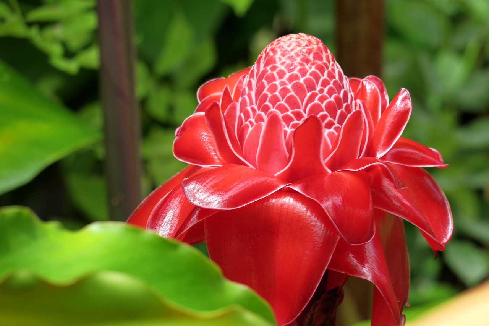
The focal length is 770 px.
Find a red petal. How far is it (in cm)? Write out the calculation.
Pixel: (274, 249)
Edges: (208, 218), (323, 273)
Apparent span = √((323 − 208)² + (273 − 218)²) = 127 px
Physical span ≈ 5.2 cm
Distance = focal length × physical span ÷ apparent span = 770 × 5.2 ÷ 127 = 31.5 cm
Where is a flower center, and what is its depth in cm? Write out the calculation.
Pixel: (293, 91)
Edges: (236, 130), (337, 64)
Apparent span = √((337 − 236)² + (130 − 64)²) = 121 px
Physical span ≈ 5.6 cm
Distance = focal length × physical span ÷ apparent span = 770 × 5.6 ÷ 121 = 35.6 cm
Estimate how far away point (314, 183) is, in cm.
32.2
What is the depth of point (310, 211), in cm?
31.8
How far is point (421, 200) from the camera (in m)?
0.355
